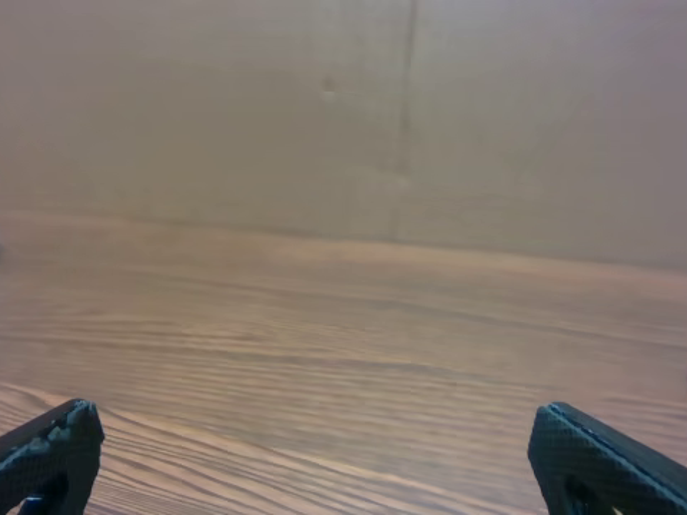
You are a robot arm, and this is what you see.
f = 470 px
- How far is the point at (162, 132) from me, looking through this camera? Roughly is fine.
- 67 centimeters from the camera.
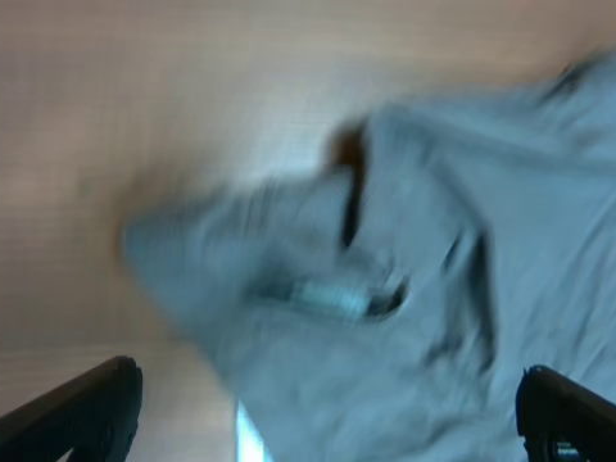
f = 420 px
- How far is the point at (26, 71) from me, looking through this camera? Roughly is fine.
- 28 centimeters from the camera.
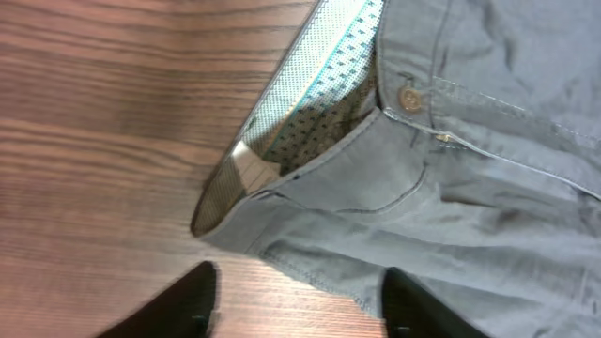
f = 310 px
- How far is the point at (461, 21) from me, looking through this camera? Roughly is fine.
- 17 centimeters from the camera.
